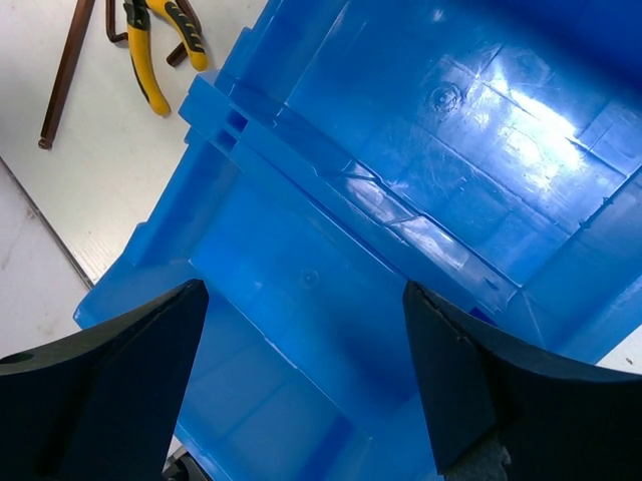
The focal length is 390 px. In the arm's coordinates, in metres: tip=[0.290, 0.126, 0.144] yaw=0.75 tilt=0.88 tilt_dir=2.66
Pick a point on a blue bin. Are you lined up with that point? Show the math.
Blue bin: pixel (379, 144)
Going straight down, the gripper lands at: (383, 257)
Offset right in the picture ≈ -0.003 m
Offset up in the picture ≈ 0.077 m
Picture right, in the arm's axes = (cos(yaw), sin(yaw)) = (cos(0.75), sin(0.75)) = (0.732, 0.682)
Picture up, in the arm's axes = (-sin(yaw), cos(yaw)) = (-0.682, 0.732)
Move = offset right * picture right + offset up * picture up = -0.003 * (0.732, 0.682) + 0.077 * (-0.682, 0.732) = (-0.055, 0.054) m
Goal = tip + move = (0.290, 0.126) + (-0.055, 0.054) = (0.235, 0.180) m
Distance to move = sqrt((-0.055)^2 + 0.054^2) = 0.077 m
Lined up (within 0.02 m)? 0.077 >= 0.02, so no
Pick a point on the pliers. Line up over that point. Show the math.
Pliers: pixel (138, 22)
Going straight down, the gripper lands at: (383, 257)
Offset right in the picture ≈ -0.203 m
Offset up in the picture ≈ 0.187 m
Picture right, in the arm's axes = (cos(yaw), sin(yaw)) = (cos(0.75), sin(0.75)) = (0.732, 0.682)
Picture up, in the arm's axes = (-sin(yaw), cos(yaw)) = (-0.682, 0.732)
Move = offset right * picture right + offset up * picture up = -0.203 * (0.732, 0.682) + 0.187 * (-0.682, 0.732) = (-0.276, -0.002) m
Goal = tip + move = (0.290, 0.126) + (-0.276, -0.002) = (0.014, 0.124) m
Distance to move = sqrt((-0.276)^2 + (-0.002)^2) = 0.276 m
Lined up before moving (within 0.02 m)? 0.276 >= 0.02, so no
